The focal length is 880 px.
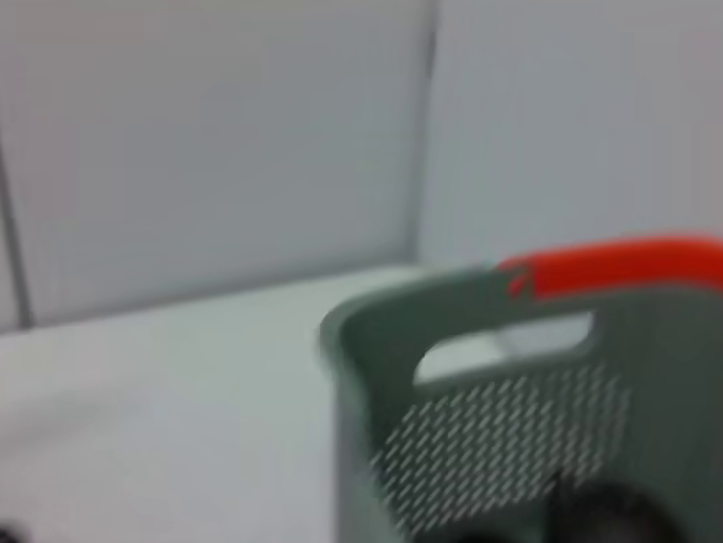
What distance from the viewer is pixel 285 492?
1.945 ft

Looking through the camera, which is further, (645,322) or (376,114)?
(376,114)

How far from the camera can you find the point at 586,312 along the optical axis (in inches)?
19.75

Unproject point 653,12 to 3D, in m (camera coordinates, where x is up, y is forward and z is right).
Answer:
(0.166, 0.573, 0.187)

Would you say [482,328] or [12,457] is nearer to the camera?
[482,328]

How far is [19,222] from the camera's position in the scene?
75.8 centimetres

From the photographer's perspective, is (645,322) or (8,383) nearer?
(645,322)

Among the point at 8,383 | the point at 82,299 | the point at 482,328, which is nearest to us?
the point at 482,328

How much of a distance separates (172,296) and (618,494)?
1.528 ft

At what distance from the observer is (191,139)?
77.2 cm

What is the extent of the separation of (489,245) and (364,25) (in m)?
0.223

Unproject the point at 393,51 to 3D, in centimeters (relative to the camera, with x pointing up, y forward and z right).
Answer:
(19.7, 79.5, 2.9)

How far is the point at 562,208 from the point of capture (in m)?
0.689

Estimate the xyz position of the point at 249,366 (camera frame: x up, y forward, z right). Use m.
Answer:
(-0.077, 0.717, -0.091)

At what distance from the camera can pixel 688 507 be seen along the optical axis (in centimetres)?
56.1

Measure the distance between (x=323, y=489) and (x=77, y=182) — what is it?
351 mm

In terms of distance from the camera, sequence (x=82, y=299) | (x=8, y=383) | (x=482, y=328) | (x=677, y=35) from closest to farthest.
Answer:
(x=482, y=328), (x=677, y=35), (x=8, y=383), (x=82, y=299)

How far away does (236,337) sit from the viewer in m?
0.755

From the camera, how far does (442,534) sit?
53.7 cm

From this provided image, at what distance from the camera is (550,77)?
67.8 centimetres

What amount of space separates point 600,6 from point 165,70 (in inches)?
13.72

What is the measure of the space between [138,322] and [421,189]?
0.304 m

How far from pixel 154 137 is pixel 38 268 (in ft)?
0.516
